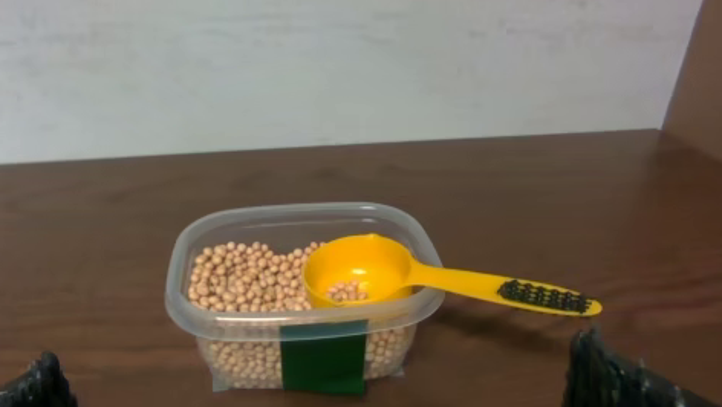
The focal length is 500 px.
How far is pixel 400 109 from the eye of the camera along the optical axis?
0.621m

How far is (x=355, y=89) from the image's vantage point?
0.597m

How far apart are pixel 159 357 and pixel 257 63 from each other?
35.9 cm

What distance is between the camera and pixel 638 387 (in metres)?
0.078

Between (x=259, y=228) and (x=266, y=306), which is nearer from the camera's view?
(x=266, y=306)

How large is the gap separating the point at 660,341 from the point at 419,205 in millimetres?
226

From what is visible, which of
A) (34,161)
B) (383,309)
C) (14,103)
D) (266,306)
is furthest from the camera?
(34,161)

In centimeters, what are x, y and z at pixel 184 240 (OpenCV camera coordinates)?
(-11.1, 2.3, 30.1)

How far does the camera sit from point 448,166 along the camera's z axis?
58.4cm

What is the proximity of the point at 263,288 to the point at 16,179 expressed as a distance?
0.400 meters

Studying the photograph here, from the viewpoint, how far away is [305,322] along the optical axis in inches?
9.84

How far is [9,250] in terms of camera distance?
40.3 centimetres

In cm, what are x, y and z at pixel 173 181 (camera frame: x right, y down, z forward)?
(-20.7, -2.5, 52.9)

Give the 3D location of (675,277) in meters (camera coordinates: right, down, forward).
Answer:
(0.245, 0.059, 0.415)

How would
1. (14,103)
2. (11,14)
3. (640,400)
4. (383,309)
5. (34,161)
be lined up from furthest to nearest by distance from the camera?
1. (34,161)
2. (14,103)
3. (11,14)
4. (383,309)
5. (640,400)

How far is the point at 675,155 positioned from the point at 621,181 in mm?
121

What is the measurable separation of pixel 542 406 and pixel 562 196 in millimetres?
283

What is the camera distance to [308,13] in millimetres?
544

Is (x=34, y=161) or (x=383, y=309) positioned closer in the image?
(x=383, y=309)

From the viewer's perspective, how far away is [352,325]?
25.6cm

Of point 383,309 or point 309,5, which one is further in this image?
point 309,5

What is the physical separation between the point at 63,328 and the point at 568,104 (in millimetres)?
618

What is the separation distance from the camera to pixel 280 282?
0.310 metres
